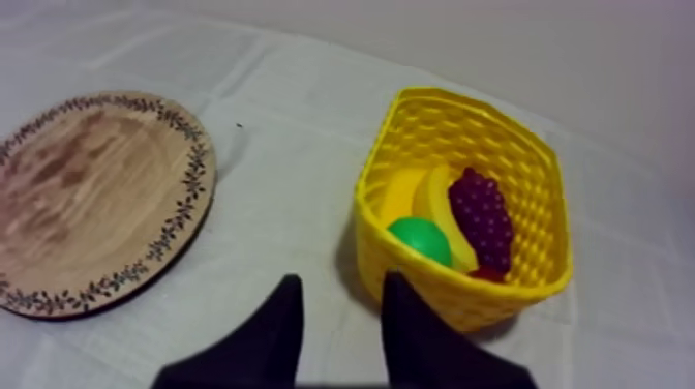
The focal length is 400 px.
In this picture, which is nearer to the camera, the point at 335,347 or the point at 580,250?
the point at 335,347

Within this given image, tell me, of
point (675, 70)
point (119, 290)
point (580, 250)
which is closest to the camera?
point (119, 290)

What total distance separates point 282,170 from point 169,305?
0.185 metres

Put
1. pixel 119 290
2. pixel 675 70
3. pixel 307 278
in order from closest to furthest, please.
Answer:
pixel 119 290 < pixel 307 278 < pixel 675 70

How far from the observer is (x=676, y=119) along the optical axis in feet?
1.771

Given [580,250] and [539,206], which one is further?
[580,250]

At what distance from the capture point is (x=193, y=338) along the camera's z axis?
278mm

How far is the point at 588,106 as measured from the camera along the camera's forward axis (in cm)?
57.5

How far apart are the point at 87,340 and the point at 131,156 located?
206 mm

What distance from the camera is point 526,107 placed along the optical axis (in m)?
0.604

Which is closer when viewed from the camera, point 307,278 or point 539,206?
point 307,278

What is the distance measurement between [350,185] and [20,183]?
373mm

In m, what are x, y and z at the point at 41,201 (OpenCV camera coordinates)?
(-0.325, 0.006, 0.319)

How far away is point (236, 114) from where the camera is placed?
0.459m

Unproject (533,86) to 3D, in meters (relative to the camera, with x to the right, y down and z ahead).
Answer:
(0.278, -0.174, 0.582)

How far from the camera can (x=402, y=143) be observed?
416 millimetres

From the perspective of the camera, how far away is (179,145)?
397mm

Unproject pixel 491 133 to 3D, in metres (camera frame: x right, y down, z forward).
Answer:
(0.140, -0.065, 0.405)

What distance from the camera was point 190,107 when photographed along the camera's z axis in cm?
45.1

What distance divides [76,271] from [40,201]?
0.109 m

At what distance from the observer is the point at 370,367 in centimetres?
29.5

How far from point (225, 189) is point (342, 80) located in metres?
0.255

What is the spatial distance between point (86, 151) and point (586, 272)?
0.588 m
